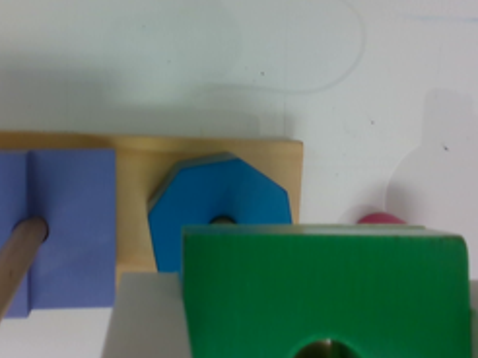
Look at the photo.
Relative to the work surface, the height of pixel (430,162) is 0.0 inches.
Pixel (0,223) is 2.1 inches above the work surface.
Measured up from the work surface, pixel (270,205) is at 1.8 inches.
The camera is 12.9 inches above the work surface.
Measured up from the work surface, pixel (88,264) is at 1.8 inches.
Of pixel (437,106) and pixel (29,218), pixel (29,218) is higher.
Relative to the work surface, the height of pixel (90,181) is 1.8 inches.
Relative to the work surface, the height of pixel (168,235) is 1.9 inches.
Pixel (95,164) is 1.7 inches above the work surface.
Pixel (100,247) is 1.8 inches above the work surface.
